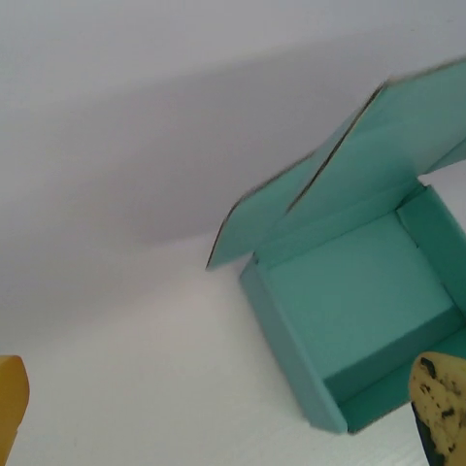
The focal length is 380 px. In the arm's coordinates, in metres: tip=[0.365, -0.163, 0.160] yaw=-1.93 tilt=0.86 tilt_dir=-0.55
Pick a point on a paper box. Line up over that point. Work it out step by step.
Paper box: pixel (362, 311)
Where the gripper would land: (167, 380)
Gap right in the picture ≈ 0.137 m
Gap up in the picture ≈ 0.046 m
Picture right, in the arm's axes = (cos(yaw), sin(yaw)) = (cos(-1.93), sin(-1.93)) = (-0.352, -0.936)
Picture up, in the arm's axes = (-sin(yaw), cos(yaw)) = (0.936, -0.352)
Move = gap right × picture right + gap up × picture up = 0.137 × (-0.352, -0.936) + 0.046 × (0.936, -0.352) = (-0.005, -0.144) m
Goal = tip + move = (0.365, -0.163) + (-0.005, -0.144) = (0.360, -0.307) m
Length of the move = √((-0.005)² + (-0.144)²) = 0.144 m
Lined up to begin with (within 0.02 m)? 0.144 ≥ 0.02, so no
